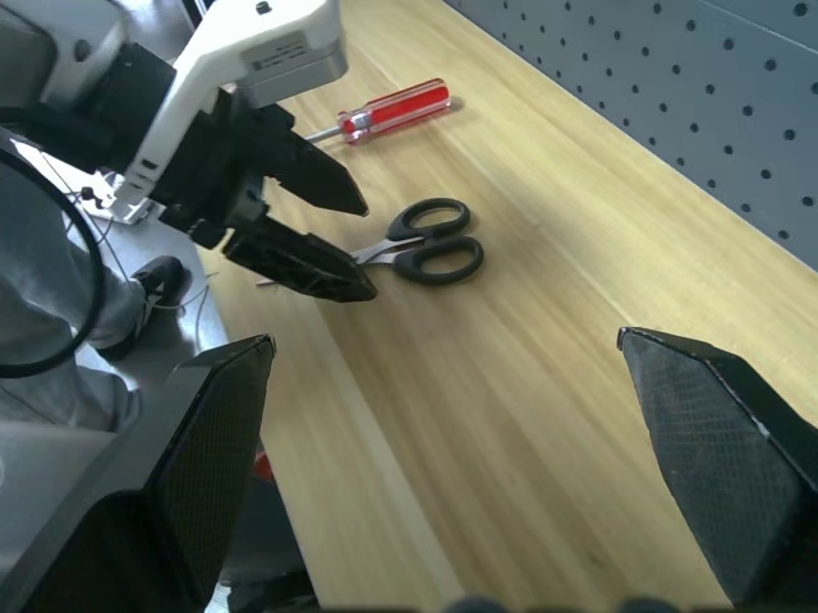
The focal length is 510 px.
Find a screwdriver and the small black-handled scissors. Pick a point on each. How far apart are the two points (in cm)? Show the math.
Screwdriver: pixel (410, 105), depth ≈ 36.8 cm
Small black-handled scissors: pixel (430, 239), depth ≈ 30.2 cm
Gap in the image plane ≈ 10.8 cm
Depth gap = 36.8 - 30.2 = 6.6 cm
Straight-line distance = √(gap in the image plane² + depth gap²) = √(10.8² + 6.6²) = 12.7 cm
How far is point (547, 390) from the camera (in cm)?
24.1
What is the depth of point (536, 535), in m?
0.207
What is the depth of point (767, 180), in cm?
26.0
